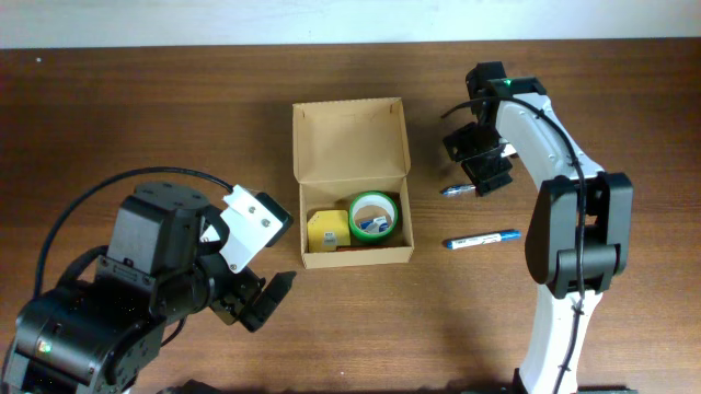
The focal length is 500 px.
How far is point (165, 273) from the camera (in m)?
0.400
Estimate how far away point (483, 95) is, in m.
0.698
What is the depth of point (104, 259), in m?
0.383
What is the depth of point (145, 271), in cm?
37.7
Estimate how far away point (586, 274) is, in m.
0.548
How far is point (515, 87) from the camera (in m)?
0.682
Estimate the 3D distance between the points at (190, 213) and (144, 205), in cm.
3.6
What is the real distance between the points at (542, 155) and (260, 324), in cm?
37.0
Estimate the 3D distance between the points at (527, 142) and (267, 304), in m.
0.368
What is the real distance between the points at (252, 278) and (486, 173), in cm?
49.3
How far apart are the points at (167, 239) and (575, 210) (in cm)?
40.2
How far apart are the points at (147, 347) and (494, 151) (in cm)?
60.0
